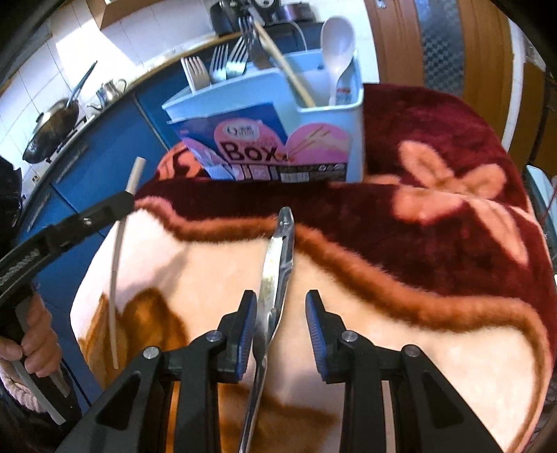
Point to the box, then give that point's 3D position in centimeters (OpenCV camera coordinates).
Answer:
[313,139], at (2.6, -7.8, 14.8)

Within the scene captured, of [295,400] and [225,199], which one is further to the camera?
[225,199]

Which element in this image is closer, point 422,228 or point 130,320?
point 422,228

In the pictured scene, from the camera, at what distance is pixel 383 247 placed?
13.5cm

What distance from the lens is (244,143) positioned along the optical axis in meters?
0.162

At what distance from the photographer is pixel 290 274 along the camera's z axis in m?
0.145

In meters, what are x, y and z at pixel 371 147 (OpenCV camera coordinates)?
(0.103, -0.106, 0.205)

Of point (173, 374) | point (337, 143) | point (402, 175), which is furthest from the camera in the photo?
point (402, 175)

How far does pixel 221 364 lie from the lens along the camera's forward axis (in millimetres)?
69

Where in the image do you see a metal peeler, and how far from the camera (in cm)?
[277,265], 13.8 cm

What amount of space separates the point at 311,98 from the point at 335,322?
19.1 centimetres

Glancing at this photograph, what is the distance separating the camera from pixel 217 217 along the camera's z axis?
7.77 inches

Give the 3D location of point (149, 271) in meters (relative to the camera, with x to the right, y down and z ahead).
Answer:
(-0.135, 0.031, 0.192)

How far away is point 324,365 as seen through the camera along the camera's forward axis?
0.070 m

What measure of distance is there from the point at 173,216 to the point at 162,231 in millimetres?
21

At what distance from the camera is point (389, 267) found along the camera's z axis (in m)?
0.126

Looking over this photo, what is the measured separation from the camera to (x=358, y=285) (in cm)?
12.6

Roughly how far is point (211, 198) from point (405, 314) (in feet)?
0.673

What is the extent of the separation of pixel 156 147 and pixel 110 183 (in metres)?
0.201

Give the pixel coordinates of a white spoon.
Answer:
[336, 42]
